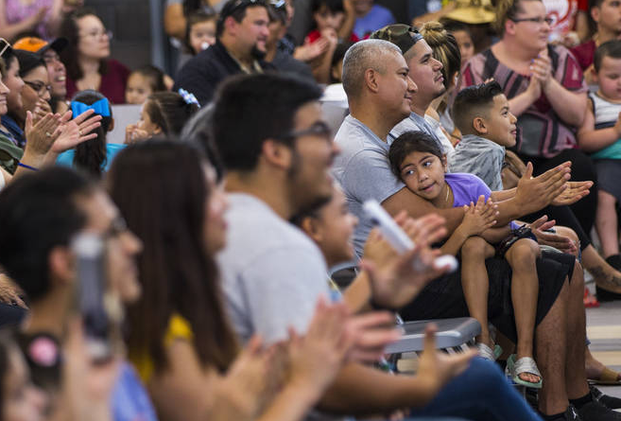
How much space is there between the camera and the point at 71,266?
350 centimetres

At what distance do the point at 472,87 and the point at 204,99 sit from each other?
251 cm

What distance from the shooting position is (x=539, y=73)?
11.9m

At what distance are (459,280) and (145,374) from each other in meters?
4.19

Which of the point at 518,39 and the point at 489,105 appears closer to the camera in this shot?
the point at 489,105

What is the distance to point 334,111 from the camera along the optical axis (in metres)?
8.78

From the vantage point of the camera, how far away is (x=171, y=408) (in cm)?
368

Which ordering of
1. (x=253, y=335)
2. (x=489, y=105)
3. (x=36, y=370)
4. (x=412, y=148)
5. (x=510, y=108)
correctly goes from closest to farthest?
1. (x=36, y=370)
2. (x=253, y=335)
3. (x=412, y=148)
4. (x=489, y=105)
5. (x=510, y=108)

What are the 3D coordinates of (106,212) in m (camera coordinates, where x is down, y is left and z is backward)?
(0.00, 0.29, -3.52)

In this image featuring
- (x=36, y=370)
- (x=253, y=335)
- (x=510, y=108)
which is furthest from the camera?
(x=510, y=108)

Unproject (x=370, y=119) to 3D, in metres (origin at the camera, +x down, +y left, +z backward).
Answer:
(-0.29, -0.19, -7.81)

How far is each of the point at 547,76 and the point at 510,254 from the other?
13.9 ft

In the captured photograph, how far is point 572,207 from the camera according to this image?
12043 mm

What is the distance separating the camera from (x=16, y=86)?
9.74 meters

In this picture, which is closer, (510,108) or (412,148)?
(412,148)

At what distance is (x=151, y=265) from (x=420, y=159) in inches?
149

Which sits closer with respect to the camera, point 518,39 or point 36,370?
point 36,370

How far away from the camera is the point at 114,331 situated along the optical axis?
309 centimetres

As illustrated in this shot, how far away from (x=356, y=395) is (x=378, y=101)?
3423mm

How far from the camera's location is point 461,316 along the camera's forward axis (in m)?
7.87

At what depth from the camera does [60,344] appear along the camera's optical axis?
3.46 m

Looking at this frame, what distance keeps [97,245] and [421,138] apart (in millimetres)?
4745

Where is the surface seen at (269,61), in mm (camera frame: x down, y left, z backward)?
(-769, 211, -12642)
